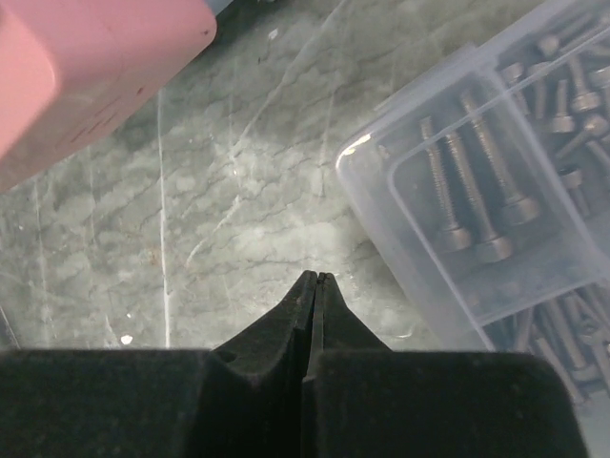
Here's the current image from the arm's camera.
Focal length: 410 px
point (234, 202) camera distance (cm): 18.1
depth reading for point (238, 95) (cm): 16.7
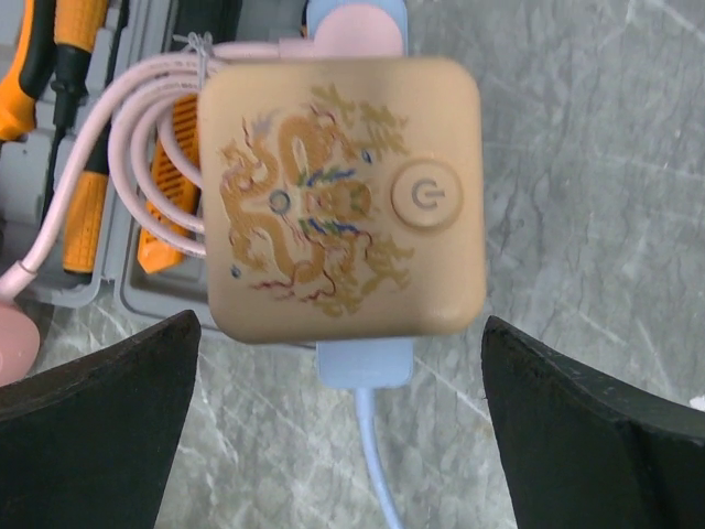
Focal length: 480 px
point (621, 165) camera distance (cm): 25.2
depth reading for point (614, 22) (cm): 25.2
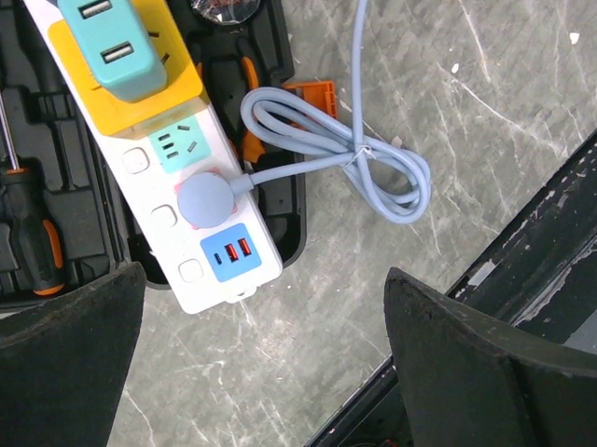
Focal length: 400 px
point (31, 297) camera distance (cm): 30.6
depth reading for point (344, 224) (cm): 35.6
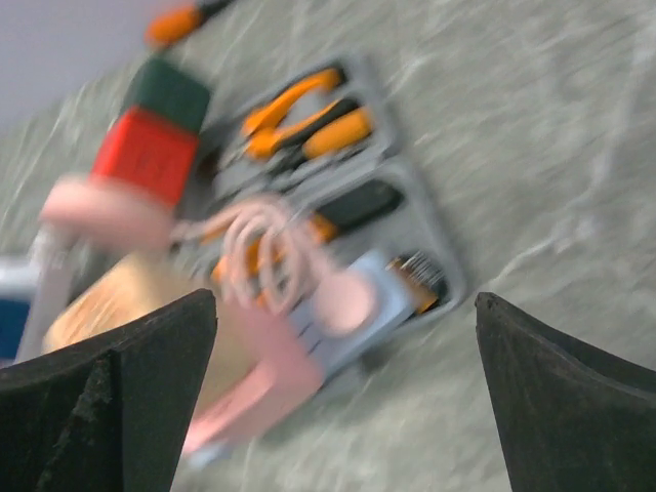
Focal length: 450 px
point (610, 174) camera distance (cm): 27.7
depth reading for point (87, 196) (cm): 35.3
